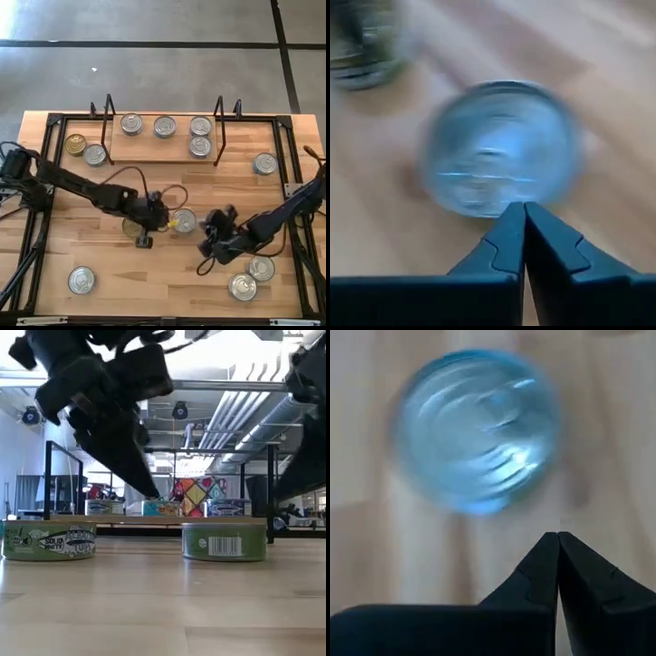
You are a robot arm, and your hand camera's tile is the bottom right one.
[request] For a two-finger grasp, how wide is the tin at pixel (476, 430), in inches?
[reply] roughly 3.9 inches
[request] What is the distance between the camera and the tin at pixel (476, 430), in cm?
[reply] roughly 16.9 centimeters
